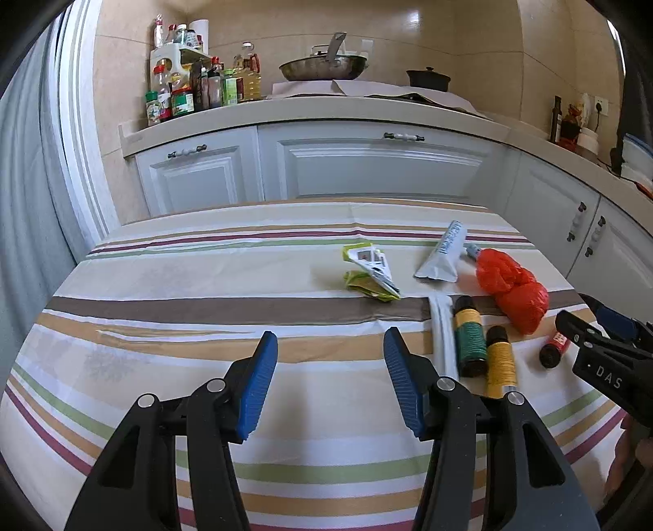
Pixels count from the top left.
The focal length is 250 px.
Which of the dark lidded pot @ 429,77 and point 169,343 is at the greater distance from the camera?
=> The farther one is the dark lidded pot @ 429,77.
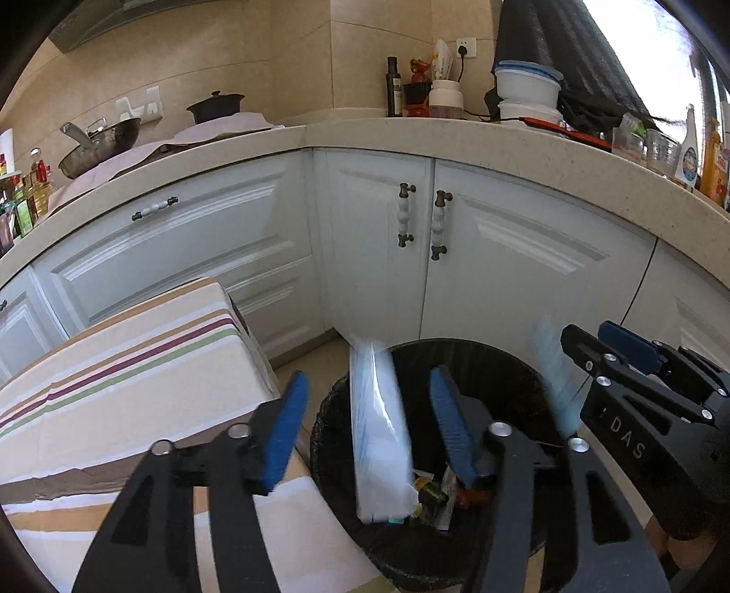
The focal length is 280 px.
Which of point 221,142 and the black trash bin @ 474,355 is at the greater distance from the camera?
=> The farther one is point 221,142.
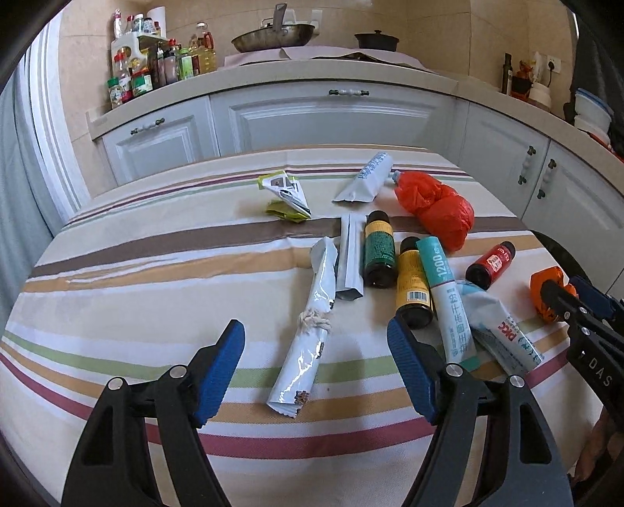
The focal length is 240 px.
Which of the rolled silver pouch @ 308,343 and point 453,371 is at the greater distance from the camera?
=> The farther one is the rolled silver pouch @ 308,343.
